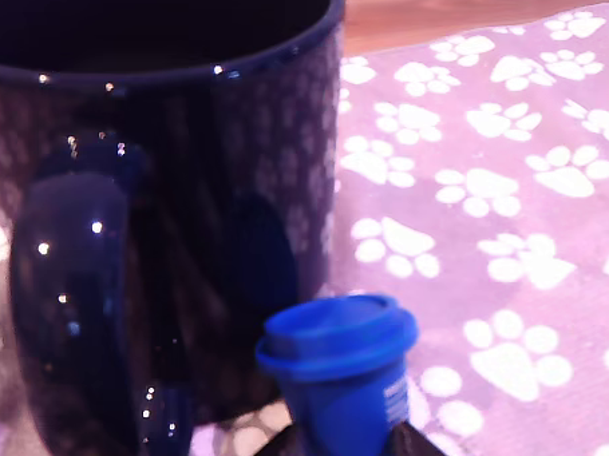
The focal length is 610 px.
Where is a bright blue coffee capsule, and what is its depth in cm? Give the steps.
Location: (344, 389)
Edges: (281, 390), (407, 406)
Size in the image = √((407 − 281)² + (406 − 390)²) = 127 px
Real size ≈ 2.8 cm
Depth = focal length × real size / size in the image = 610 × 2.8 / 127 = 13.4 cm
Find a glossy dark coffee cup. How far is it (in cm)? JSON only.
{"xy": [155, 183], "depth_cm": 10.9}
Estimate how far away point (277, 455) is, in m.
0.114
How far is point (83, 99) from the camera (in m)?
0.098
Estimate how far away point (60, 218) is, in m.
0.088
